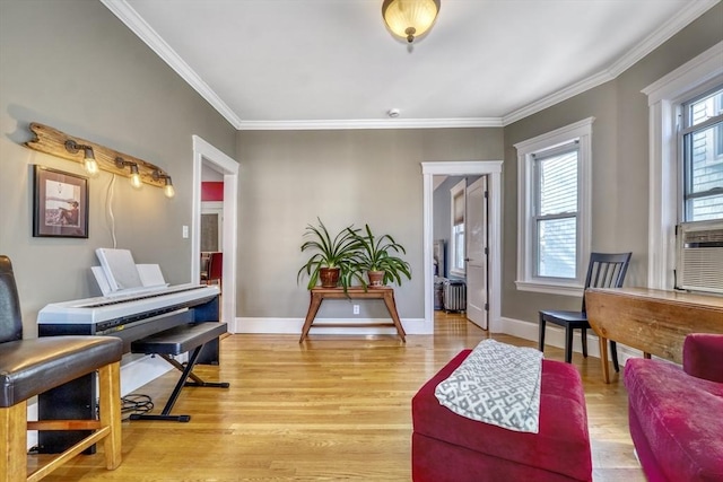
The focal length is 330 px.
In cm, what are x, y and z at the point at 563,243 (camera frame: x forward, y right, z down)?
(336, 204, 2)

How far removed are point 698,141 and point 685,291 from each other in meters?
1.04

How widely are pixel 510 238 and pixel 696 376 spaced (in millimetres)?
2617

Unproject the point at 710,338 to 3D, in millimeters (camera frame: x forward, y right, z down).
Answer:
(1298, 1366, 381)

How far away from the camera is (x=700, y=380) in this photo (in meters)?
1.28

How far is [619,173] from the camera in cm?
282

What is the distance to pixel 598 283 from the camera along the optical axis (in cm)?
293

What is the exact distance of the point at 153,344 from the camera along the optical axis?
5.91 ft

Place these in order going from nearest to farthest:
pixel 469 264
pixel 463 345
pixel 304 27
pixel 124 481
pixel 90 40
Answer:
pixel 124 481 < pixel 90 40 < pixel 304 27 < pixel 463 345 < pixel 469 264

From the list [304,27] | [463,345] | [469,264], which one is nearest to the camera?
[304,27]

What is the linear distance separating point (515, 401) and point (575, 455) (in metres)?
0.21

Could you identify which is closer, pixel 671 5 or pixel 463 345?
pixel 671 5

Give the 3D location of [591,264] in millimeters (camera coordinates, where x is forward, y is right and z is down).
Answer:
(2877, 1997, 206)

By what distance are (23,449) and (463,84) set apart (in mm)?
3568

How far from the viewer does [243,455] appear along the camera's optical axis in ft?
5.13

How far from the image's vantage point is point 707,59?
6.84 feet

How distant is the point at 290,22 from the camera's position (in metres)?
2.22

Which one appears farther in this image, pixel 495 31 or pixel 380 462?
pixel 495 31

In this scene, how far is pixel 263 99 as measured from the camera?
133 inches

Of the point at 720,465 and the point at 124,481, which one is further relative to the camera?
the point at 124,481

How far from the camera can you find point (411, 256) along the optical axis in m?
3.92

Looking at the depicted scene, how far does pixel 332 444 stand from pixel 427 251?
2.58 metres

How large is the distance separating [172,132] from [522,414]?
298 cm
